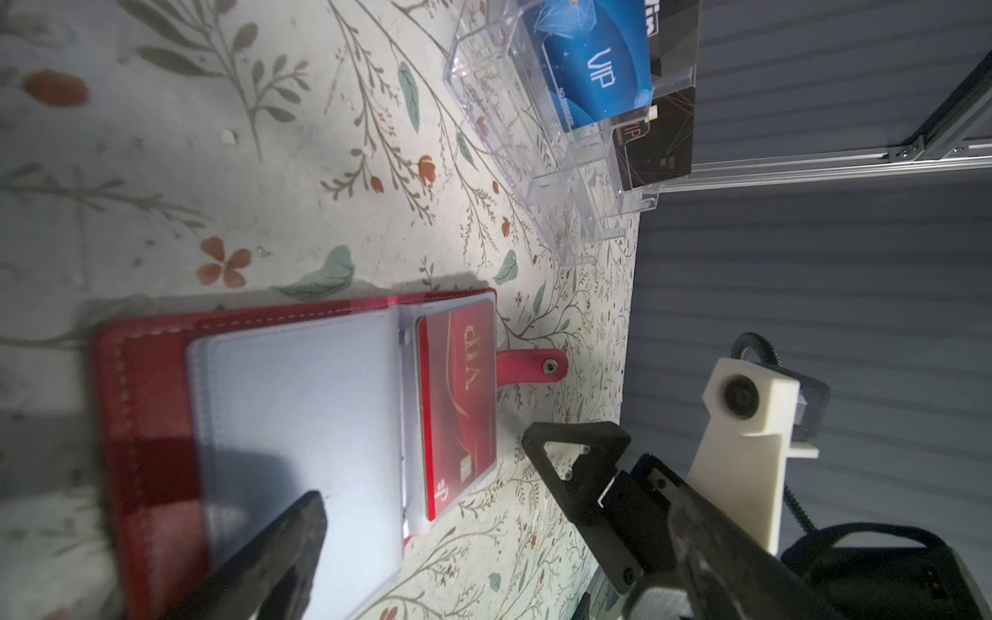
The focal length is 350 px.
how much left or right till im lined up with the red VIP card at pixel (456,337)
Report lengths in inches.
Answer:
left 0.7 inches
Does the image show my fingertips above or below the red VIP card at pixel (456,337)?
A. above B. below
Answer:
B. below
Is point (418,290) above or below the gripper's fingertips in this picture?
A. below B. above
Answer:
B. above
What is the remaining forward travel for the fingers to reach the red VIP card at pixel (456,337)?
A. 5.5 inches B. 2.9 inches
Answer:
B. 2.9 inches
